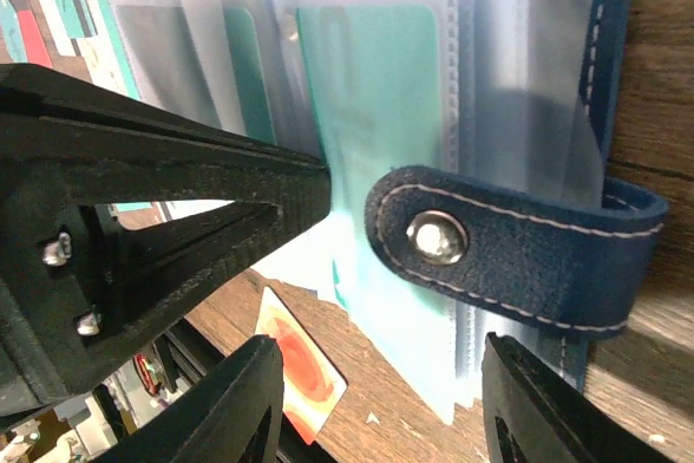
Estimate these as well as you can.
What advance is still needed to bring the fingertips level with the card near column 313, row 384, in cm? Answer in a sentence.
Along where the gripper points, the separation between its tips and the card near column 313, row 384 is 7.5 cm.
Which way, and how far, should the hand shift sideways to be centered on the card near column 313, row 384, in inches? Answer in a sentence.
Compared with the fingertips, the card near column 313, row 384 sits off to the side by 1.2 in to the left.
